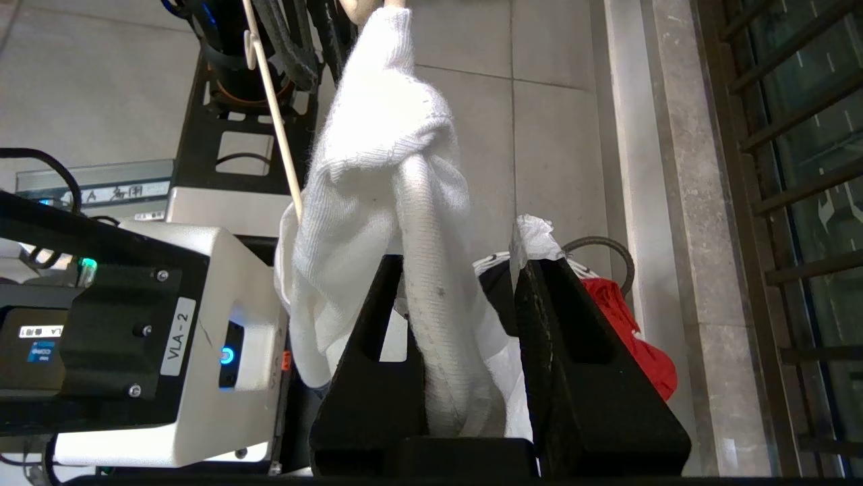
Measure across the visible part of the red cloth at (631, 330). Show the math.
Physical size ≈ 19.4 cm
Endpoints: (595, 278), (674, 390)
Apparent size = sqrt((674 - 595)^2 + (390 - 278)^2) = 137 px
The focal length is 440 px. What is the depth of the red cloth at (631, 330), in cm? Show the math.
Distance from the camera = focal length * physical size / apparent size = 440 * 19.4 / 137 = 62.3 cm
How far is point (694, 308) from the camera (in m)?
0.777
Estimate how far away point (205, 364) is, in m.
0.264
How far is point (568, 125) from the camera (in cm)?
119.6
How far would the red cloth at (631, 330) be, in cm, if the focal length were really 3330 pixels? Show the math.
Distance from the camera = focal length * physical size / apparent size = 3330 * 19.4 / 137 = 471.5 cm
